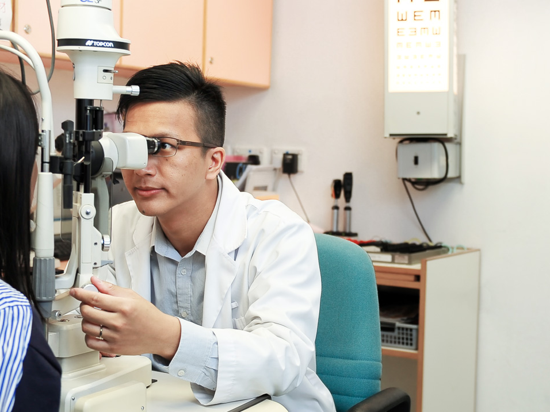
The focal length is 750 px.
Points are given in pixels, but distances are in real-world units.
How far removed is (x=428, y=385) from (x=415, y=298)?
1.34 ft

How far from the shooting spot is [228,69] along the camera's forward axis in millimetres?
2990

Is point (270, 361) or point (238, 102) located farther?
point (238, 102)

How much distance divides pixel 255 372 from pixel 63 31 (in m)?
0.56

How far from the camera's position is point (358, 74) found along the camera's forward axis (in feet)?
9.84

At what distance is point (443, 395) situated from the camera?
8.32ft

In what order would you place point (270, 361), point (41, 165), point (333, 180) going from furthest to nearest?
point (333, 180) > point (270, 361) > point (41, 165)

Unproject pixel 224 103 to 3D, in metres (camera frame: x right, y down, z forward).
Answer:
(-0.10, -0.21, 1.55)

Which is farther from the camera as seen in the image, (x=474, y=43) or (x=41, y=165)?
(x=474, y=43)

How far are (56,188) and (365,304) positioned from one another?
606 mm

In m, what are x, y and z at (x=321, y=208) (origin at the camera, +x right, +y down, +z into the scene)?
(0.20, 0.01, 3.15)

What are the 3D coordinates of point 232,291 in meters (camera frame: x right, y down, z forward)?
(-0.08, 0.16, 1.41)

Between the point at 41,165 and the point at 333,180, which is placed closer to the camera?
the point at 41,165

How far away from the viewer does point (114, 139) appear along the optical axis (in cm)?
106

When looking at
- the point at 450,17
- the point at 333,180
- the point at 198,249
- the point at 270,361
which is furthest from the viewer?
the point at 333,180

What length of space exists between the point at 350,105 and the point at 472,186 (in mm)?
604

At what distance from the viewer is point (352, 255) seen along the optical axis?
4.75 ft

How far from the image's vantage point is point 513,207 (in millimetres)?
2682

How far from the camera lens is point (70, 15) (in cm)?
103

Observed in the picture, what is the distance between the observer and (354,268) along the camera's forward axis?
143 centimetres

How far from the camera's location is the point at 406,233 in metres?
2.93

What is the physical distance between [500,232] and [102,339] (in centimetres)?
199

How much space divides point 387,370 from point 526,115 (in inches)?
44.5
